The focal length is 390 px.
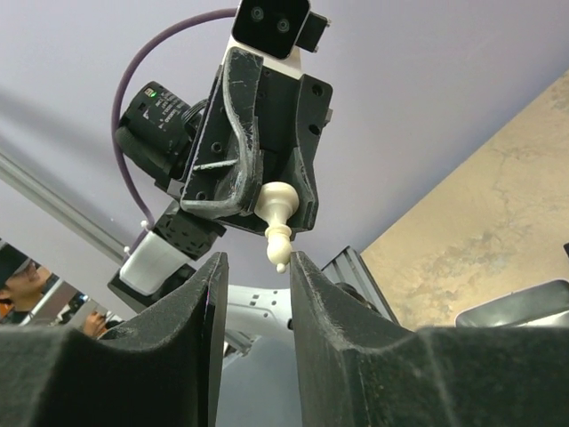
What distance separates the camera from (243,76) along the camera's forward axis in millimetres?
218

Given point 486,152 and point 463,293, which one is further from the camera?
point 486,152

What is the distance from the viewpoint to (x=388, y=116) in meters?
0.678

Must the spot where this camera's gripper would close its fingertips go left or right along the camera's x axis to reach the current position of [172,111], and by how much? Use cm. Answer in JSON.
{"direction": "left", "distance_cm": 7.6}

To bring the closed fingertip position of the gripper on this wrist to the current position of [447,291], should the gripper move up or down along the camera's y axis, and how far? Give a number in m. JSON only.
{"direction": "down", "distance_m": 0.086}

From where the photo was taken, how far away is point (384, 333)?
2.90 inches

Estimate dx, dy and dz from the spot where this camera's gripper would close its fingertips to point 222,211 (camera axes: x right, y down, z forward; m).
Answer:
(-0.019, -0.019, 0.032)

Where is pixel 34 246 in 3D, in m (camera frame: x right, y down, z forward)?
(-0.528, 0.070, 0.778)

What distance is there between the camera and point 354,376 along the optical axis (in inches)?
1.87

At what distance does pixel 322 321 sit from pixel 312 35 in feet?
0.748

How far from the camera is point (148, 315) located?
0.279 ft

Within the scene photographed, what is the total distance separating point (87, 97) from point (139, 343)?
0.677m

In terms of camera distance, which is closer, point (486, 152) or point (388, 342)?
point (388, 342)

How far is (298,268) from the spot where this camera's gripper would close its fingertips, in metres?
0.030

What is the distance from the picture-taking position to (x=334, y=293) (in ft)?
0.331

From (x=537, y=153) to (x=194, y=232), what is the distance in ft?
1.660

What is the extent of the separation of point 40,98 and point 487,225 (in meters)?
0.725

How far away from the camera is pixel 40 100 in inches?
24.54

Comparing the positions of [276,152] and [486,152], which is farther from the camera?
[486,152]

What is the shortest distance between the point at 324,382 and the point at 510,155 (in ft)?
2.145

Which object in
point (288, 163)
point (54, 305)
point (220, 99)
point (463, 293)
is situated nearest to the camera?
point (288, 163)

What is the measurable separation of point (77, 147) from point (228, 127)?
554 millimetres

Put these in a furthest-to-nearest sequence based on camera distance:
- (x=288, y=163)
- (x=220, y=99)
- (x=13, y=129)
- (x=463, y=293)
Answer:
(x=13, y=129), (x=463, y=293), (x=220, y=99), (x=288, y=163)

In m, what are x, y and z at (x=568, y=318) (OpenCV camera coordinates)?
(0.274, 0.101, 0.384)

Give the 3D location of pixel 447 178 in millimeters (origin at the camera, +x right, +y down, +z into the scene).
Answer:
(284, -61, 691)

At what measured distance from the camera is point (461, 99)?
2.216ft

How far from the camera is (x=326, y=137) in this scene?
0.684m
